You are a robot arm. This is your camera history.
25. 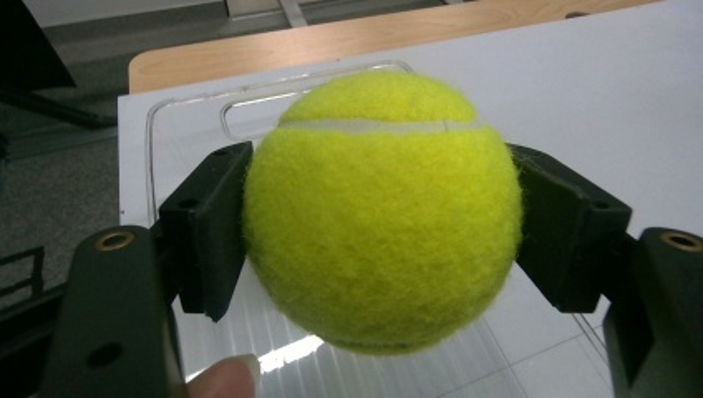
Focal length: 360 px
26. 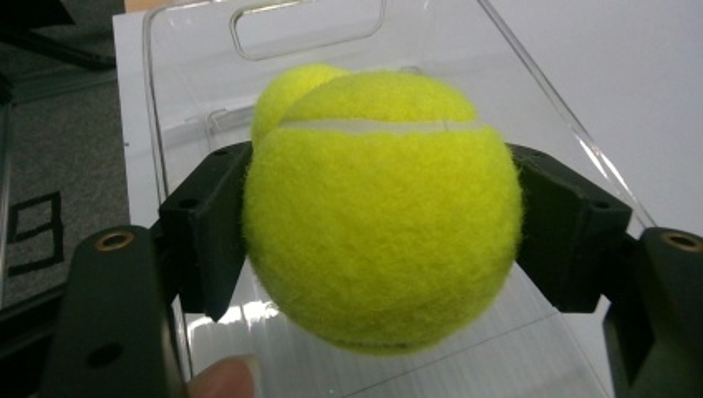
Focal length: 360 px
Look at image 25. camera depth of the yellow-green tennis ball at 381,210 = 73 millimetres.
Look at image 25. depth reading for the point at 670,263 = 65 millimetres.
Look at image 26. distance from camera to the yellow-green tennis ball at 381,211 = 73 millimetres.
